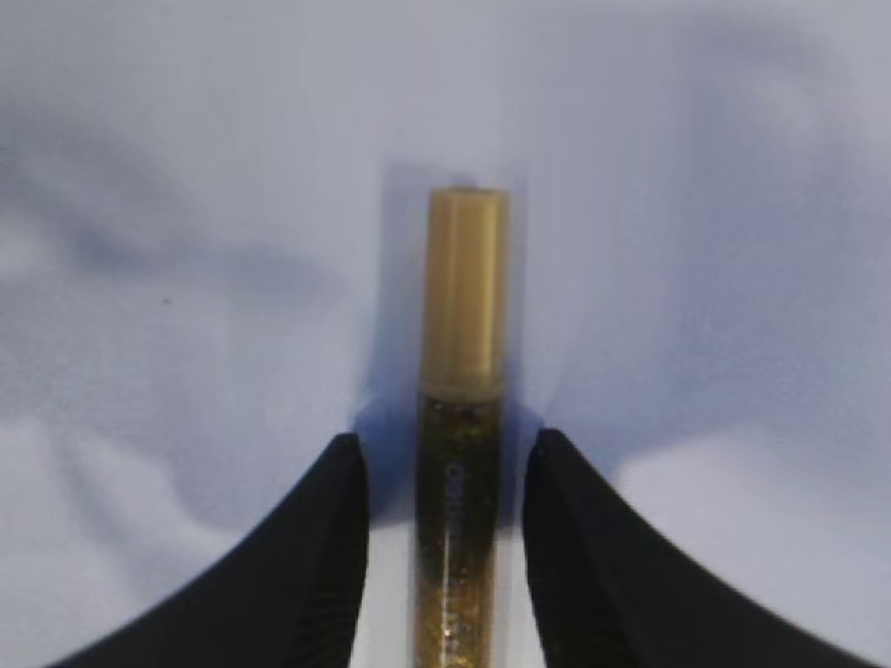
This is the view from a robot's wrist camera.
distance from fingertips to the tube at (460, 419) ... 0.016m
